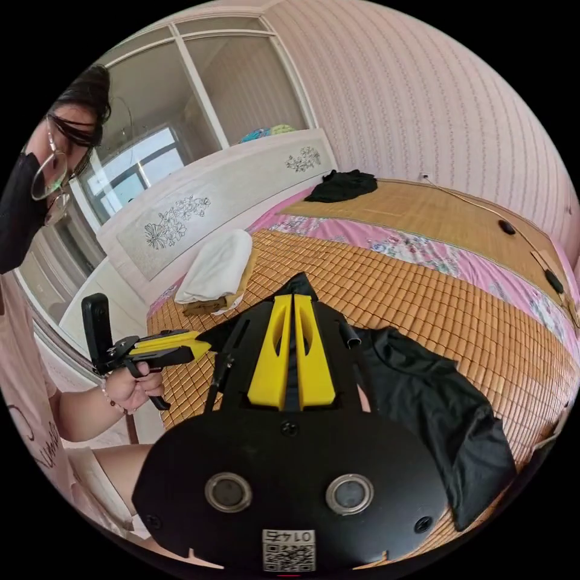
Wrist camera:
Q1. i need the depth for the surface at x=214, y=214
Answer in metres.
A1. 0.980

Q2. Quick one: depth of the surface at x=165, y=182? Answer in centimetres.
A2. 71.5

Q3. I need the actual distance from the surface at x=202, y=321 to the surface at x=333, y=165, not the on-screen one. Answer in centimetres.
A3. 177.2

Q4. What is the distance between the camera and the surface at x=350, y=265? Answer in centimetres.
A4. 58.0

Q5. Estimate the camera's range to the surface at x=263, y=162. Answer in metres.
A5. 1.025

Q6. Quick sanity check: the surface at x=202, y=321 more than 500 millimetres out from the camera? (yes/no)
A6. yes

